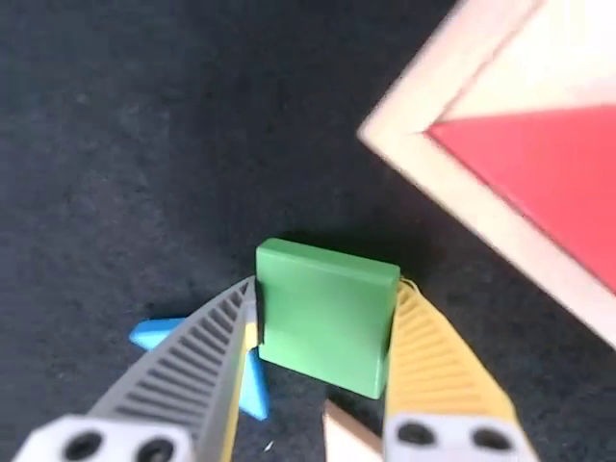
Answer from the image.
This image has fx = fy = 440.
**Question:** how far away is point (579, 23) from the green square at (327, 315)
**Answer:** About 8.2 cm.

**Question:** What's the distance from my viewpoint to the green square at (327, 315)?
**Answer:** About 10.9 cm.

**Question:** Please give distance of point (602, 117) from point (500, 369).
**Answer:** About 6.8 cm.

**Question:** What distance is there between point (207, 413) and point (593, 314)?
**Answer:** About 9.3 cm.

